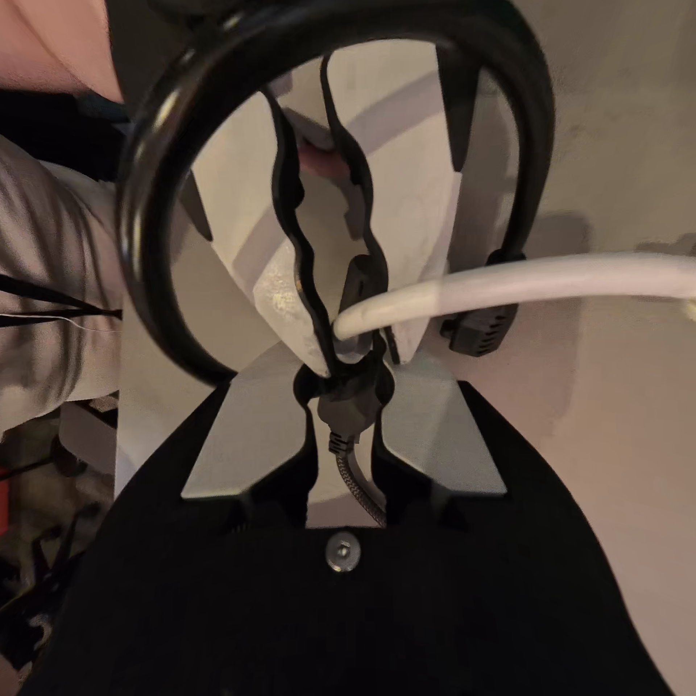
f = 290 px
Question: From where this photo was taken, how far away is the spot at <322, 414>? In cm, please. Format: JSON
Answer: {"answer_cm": 14.2}

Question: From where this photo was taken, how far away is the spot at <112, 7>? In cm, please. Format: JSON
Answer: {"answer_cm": 7.5}

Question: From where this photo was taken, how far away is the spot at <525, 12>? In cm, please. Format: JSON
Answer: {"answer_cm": 16.8}

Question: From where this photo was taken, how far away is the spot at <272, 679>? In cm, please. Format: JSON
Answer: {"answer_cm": 3.8}

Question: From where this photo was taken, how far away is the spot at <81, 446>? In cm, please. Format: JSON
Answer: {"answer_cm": 51.7}

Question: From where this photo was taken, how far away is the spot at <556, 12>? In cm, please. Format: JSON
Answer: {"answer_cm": 16.4}

